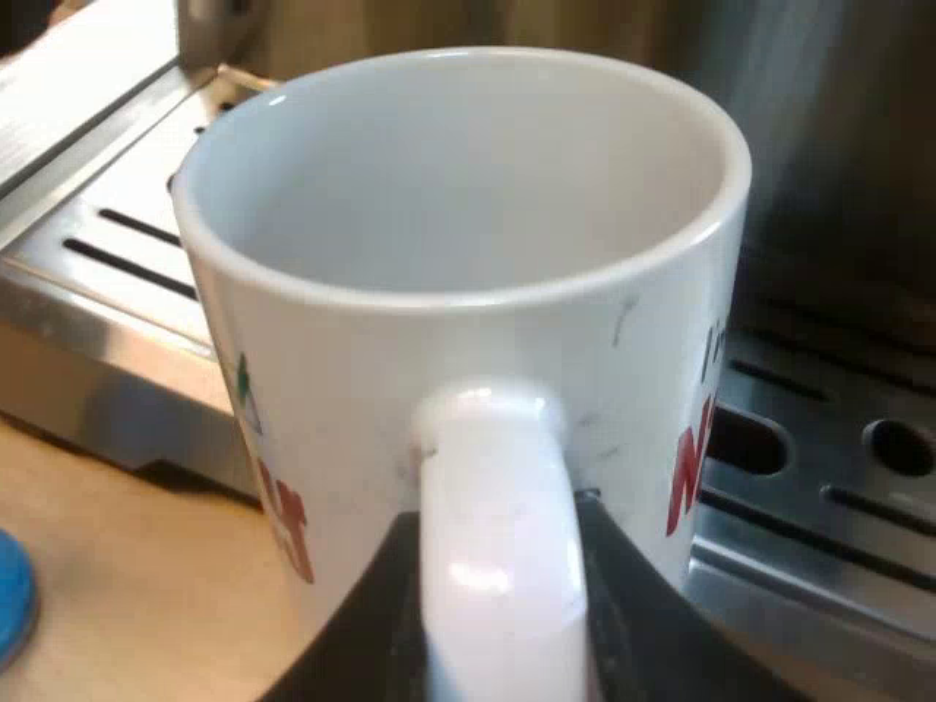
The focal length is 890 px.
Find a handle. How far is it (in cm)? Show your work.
Pixel: (505, 600)
Edges: (419, 545), (580, 539)
Apparent size = √((580 − 419)² + (545 − 539)²) = 161 px
True size ≈ 1.6 cm
Depth = focal length × true size / apparent size = 890 × 1.6 / 161 = 8.8 cm
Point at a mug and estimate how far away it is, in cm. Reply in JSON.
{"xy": [462, 255], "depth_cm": 17.8}
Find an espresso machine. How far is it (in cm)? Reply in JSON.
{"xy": [813, 563], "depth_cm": 20.7}
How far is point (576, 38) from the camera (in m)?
0.26
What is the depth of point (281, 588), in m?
0.25
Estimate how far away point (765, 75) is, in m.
0.24
